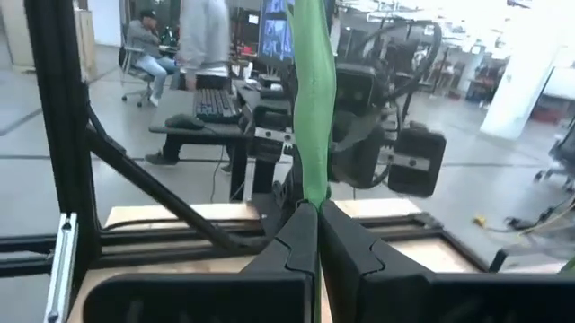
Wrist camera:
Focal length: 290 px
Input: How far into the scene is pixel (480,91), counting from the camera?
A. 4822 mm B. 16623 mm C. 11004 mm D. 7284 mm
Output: A
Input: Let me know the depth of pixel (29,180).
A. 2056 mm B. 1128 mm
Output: A
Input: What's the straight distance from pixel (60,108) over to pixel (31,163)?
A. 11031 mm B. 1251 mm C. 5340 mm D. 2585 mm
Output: D
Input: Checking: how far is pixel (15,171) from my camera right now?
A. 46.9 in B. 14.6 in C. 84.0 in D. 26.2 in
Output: C
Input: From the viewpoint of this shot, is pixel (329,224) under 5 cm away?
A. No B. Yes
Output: A
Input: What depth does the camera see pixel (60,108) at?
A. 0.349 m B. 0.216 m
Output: A
